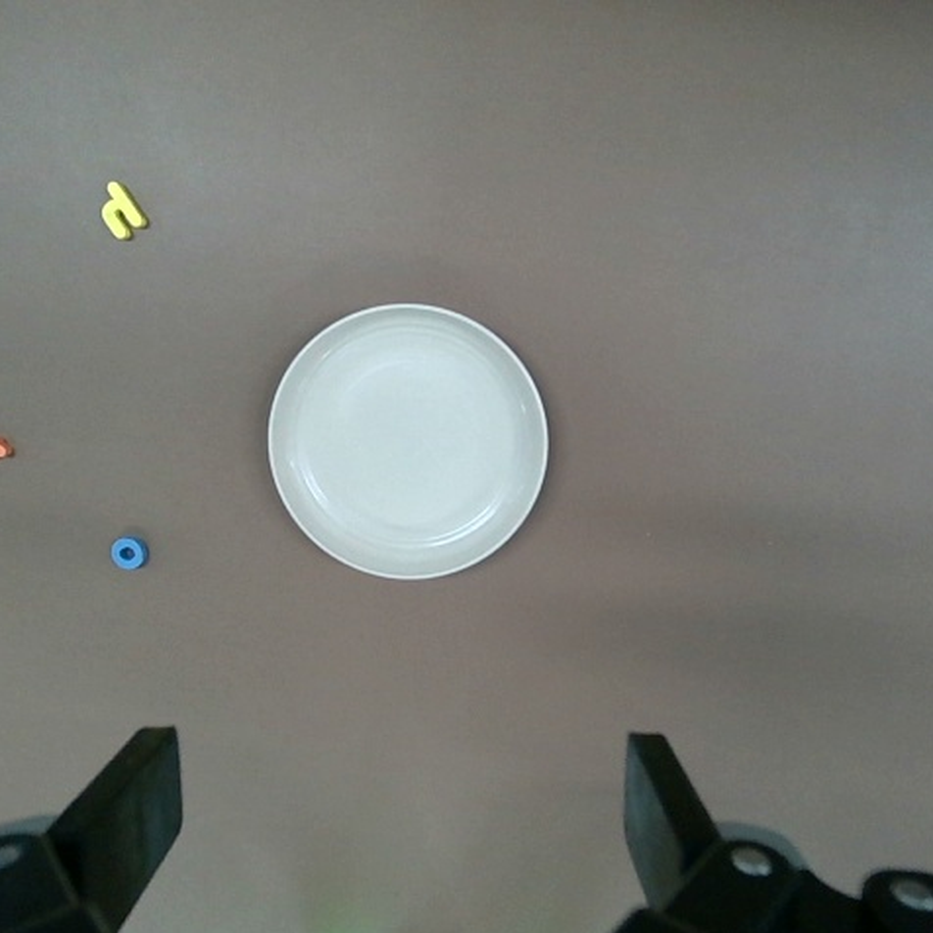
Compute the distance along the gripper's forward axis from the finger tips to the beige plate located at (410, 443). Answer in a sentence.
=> The remaining forward travel before the fingers are even with the beige plate located at (410, 443) is 40.0 cm.
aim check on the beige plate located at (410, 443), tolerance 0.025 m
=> no
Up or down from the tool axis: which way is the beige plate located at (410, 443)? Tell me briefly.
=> Move up.
